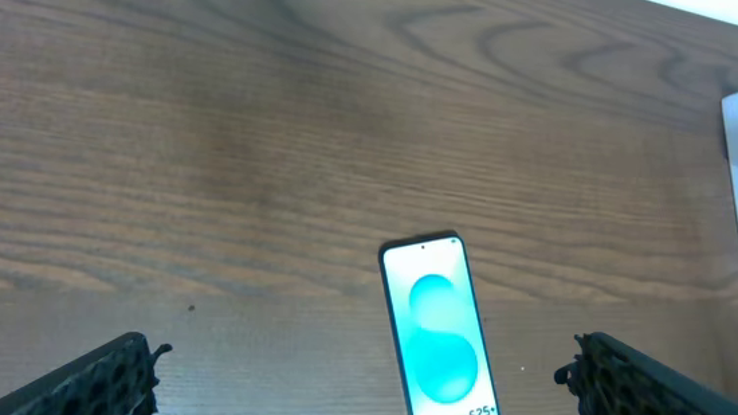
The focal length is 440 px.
1. What's the camera depth reading for point (95, 152)? A rough figure will do. Don't use digits.
Thirty centimetres.
2. Which one's further back, point (161, 207) or point (471, 136)?
Point (471, 136).
3. the camera and point (490, 273) more than 20 centimetres apart? (Y/N)
Y.
4. Distance, point (91, 284) to point (95, 152)? A rough figure will do. Don't use digits.
Nine centimetres.
5. How far off is point (91, 284) from whoever took this picture? A rough figure will do. Don't use digits.
Twenty-nine centimetres.
6. Does point (43, 266) fall at a range of less than 20 centimetres from the camera? (Y/N)
N.
7. How far is it from point (161, 207) over to point (490, 273)? A rough figure will do. Don't use digits.
Twenty-seven centimetres.
